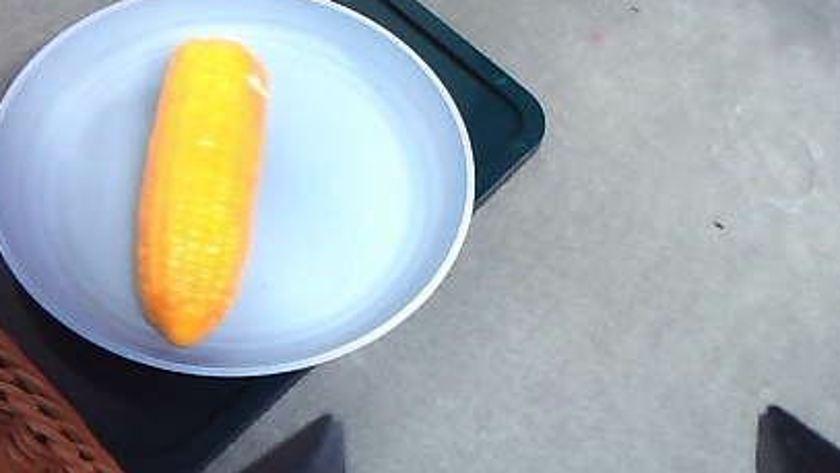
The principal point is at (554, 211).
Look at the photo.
Input: Where is the corn located with respect to the camera? Answer as x, y, z in mm, with axes x right, y down, z forward.
Output: -145, -11, 387
